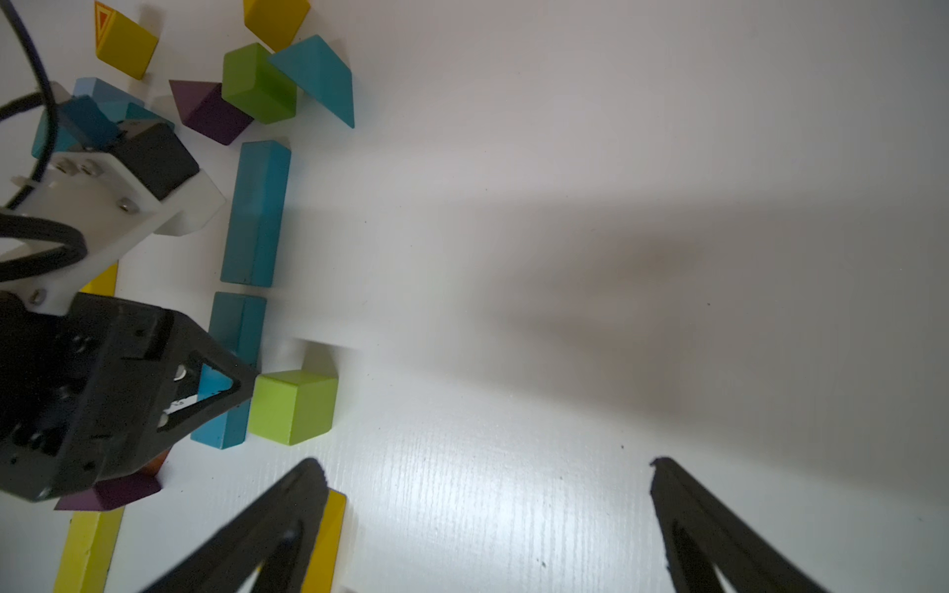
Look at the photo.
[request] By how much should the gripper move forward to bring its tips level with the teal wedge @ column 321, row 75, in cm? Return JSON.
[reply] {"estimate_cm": 16.5}
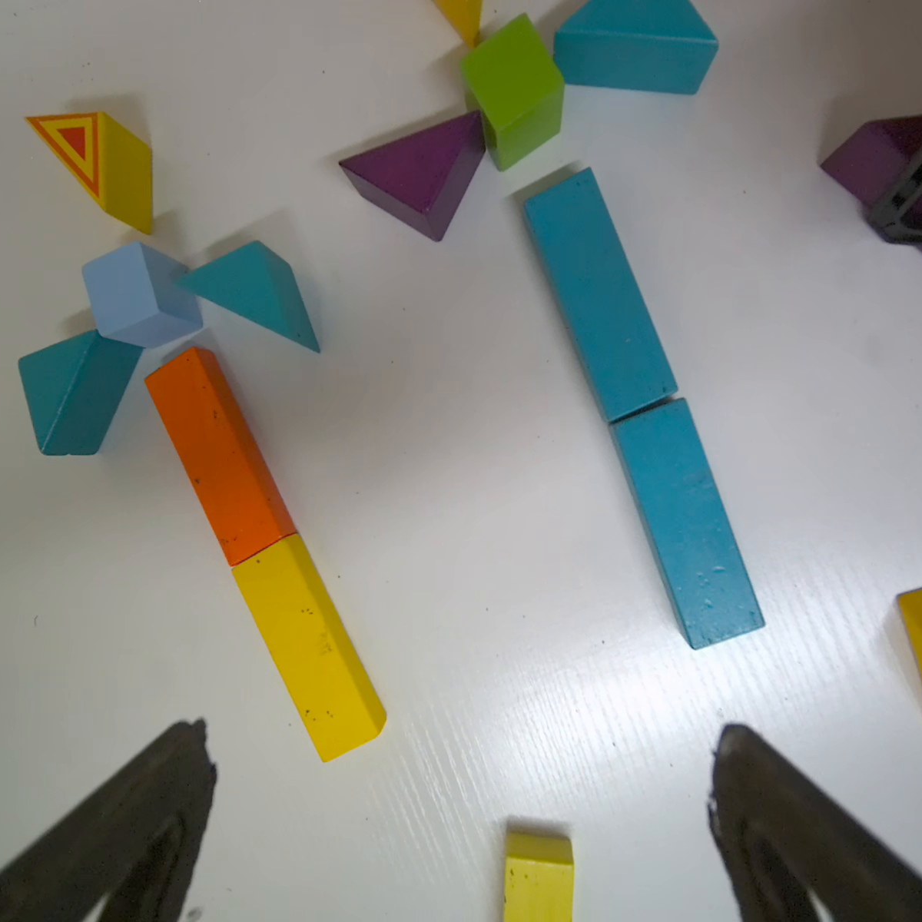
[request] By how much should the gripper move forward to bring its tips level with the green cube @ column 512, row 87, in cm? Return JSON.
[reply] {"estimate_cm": 16.4}
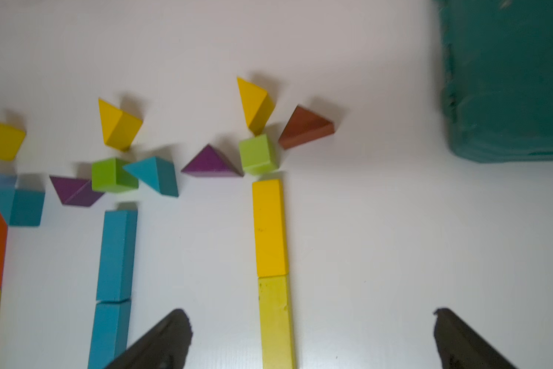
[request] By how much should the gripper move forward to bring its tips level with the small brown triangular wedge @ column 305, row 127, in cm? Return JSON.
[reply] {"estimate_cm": 19.0}
